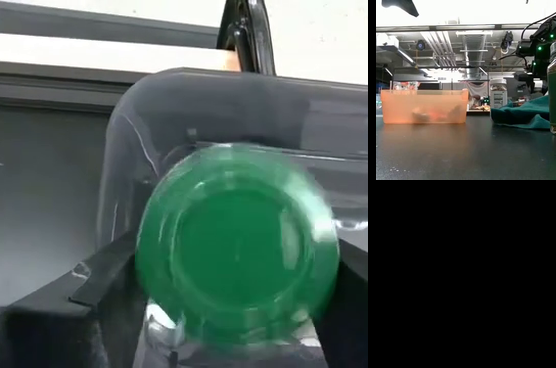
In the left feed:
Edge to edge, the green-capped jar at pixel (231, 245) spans 4.6 cm.
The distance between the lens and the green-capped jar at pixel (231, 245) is 7.3 cm.
